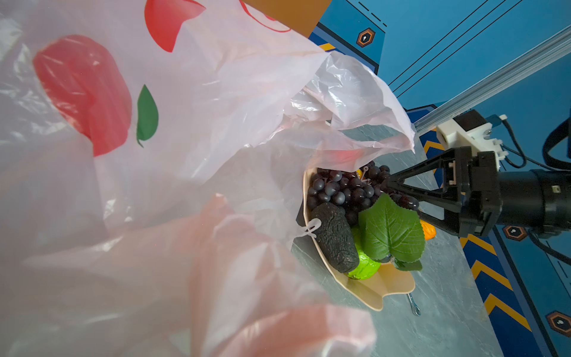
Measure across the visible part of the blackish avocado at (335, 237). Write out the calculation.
Actual span ≈ 4.5 cm
Edges: (319, 245), (350, 230)
Span in the image = √((350 − 319)² + (245 − 230)²) = 34 px
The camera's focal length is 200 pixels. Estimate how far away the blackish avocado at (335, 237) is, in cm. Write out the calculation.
Depth = focal length × actual span ÷ span in the image = 200 × 4.5 ÷ 34 = 26.5 cm
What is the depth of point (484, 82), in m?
0.658
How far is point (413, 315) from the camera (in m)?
0.385
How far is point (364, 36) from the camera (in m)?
0.530
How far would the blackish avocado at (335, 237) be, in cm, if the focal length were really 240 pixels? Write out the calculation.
Depth = focal length × actual span ÷ span in the image = 240 × 4.5 ÷ 34 = 31.8 cm
